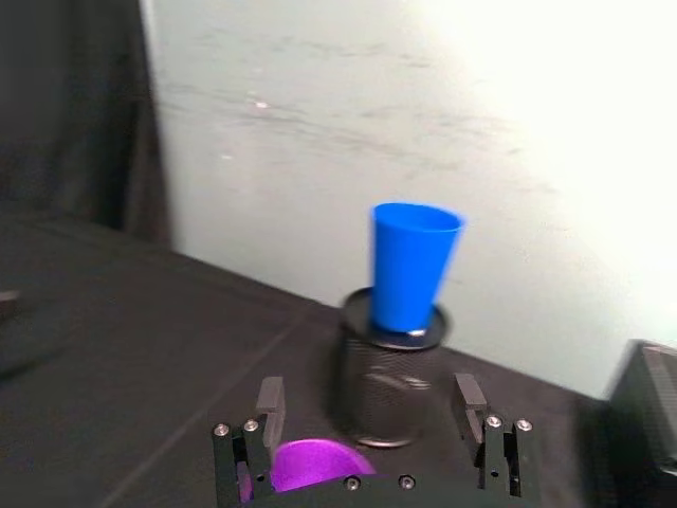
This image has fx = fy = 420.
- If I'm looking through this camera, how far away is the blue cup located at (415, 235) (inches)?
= 10
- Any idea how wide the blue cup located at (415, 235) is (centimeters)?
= 5
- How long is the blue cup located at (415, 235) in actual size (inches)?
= 4
